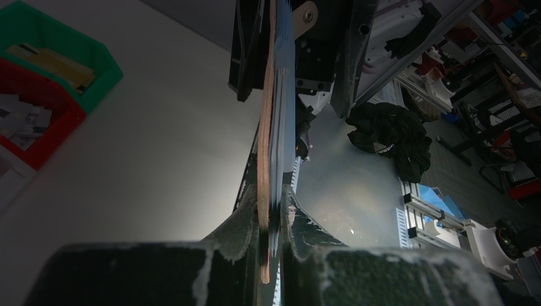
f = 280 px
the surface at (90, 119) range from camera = 0.50 m.
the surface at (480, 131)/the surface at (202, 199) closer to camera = The surface at (202, 199).
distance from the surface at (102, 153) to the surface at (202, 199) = 0.19 m.
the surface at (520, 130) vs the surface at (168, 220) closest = The surface at (168, 220).
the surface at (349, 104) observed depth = 0.19 m.
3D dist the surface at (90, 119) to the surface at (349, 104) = 0.49 m.
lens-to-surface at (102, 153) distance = 0.48 m.
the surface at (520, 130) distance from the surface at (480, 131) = 0.48 m.
